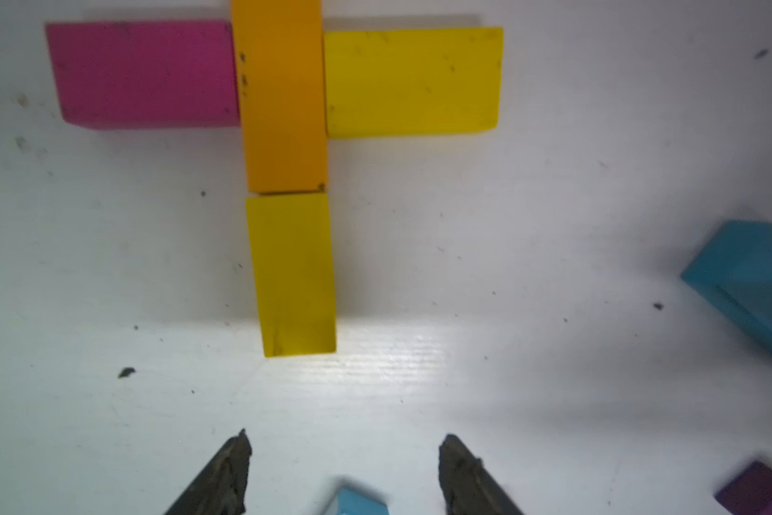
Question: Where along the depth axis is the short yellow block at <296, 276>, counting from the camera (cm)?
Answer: 12.1 cm.

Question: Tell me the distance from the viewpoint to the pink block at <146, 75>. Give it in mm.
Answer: 105 mm.

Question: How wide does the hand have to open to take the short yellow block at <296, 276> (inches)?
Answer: 1.2 in.

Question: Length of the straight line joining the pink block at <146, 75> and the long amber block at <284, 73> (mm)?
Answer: 46 mm.

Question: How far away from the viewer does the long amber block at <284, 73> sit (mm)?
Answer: 106 mm.

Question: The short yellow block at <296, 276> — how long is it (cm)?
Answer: 6.0 cm.

